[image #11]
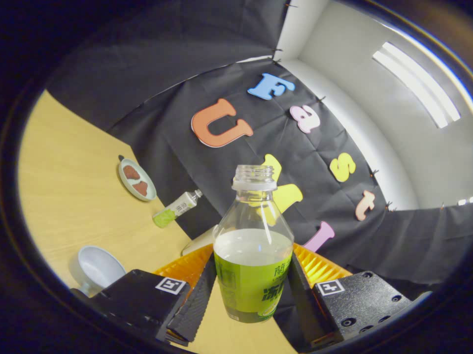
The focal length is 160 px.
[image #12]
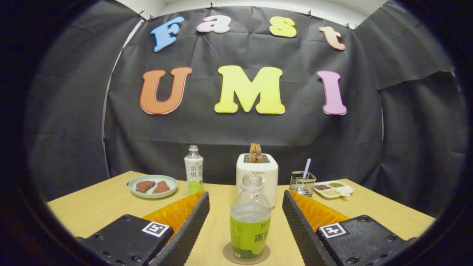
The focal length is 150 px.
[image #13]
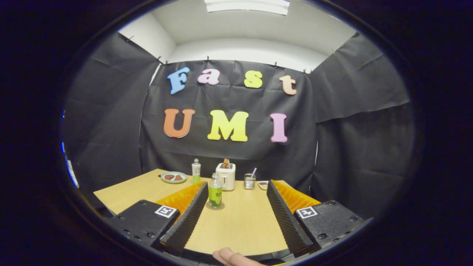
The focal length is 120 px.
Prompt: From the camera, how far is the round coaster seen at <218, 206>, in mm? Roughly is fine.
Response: 482

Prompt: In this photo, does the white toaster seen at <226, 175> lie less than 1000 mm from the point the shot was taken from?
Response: Yes

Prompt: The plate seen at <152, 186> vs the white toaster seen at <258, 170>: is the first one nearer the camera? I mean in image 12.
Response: No

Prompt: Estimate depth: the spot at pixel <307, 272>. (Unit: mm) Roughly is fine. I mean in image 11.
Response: 79

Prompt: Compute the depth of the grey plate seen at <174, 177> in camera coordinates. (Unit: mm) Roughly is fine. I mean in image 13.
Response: 722

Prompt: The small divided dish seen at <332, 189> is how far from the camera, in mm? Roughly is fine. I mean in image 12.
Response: 453

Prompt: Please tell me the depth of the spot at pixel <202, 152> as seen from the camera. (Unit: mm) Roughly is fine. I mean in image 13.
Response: 971

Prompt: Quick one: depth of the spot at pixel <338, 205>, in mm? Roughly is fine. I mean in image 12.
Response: 350

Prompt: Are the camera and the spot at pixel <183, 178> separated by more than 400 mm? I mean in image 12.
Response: Yes

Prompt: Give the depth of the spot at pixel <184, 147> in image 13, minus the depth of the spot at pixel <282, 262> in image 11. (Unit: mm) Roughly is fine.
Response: 870

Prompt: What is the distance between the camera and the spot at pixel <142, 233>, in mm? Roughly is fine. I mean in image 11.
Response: 373

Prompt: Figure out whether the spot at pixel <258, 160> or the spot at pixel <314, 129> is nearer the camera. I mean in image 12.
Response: spot at pixel <258, 160>

